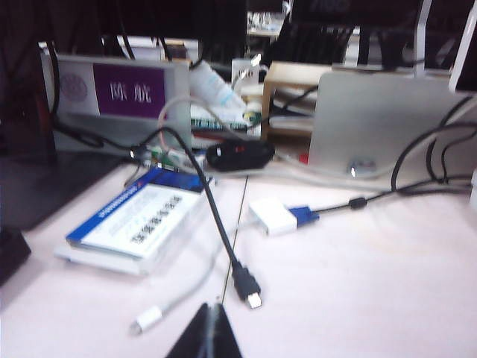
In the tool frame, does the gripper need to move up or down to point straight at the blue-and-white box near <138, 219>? down
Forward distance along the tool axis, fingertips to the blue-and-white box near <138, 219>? approx. 25.3 centimetres
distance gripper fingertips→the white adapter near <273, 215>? approx. 33.0 centimetres
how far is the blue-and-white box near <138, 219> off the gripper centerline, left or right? left 11.6 centimetres
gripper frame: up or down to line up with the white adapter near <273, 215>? down
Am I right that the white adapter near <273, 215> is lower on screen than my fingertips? no
